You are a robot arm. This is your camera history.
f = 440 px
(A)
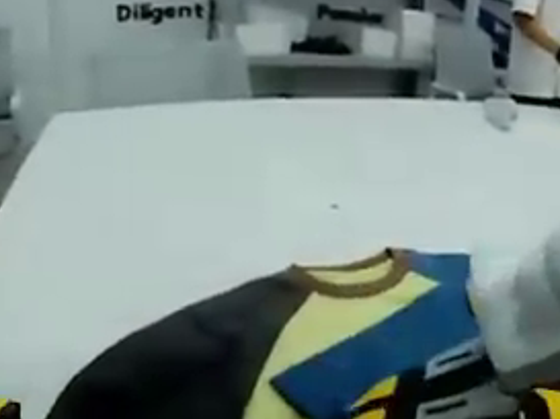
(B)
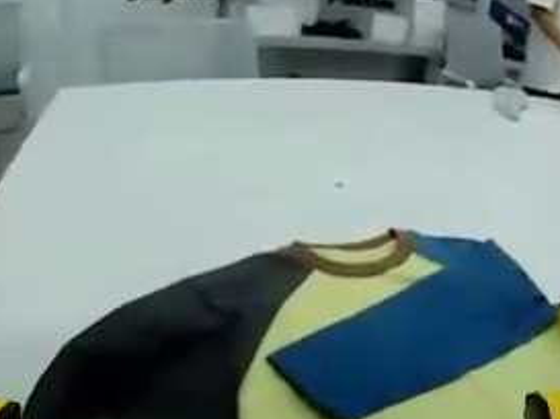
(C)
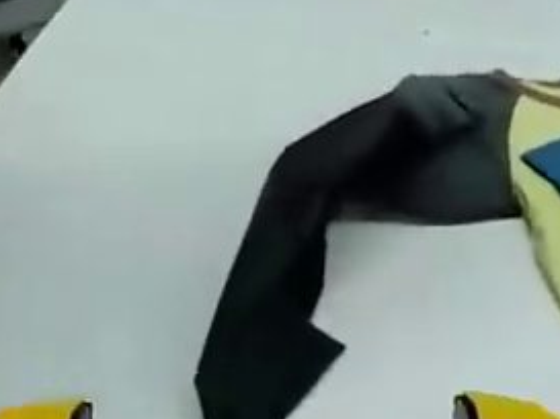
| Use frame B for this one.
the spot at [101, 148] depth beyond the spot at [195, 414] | 0.38 m |
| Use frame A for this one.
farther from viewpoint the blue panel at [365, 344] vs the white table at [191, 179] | The white table |
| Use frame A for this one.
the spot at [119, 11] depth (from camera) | 2.31 m |
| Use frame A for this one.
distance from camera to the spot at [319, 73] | 2.76 m |
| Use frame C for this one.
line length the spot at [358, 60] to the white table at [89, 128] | 0.26 m |
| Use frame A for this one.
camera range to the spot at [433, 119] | 1.07 m |
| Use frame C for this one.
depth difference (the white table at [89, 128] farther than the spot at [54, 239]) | 0.08 m |
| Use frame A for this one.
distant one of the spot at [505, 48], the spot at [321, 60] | The spot at [505, 48] |
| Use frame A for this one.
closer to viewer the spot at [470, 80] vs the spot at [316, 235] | The spot at [316, 235] |
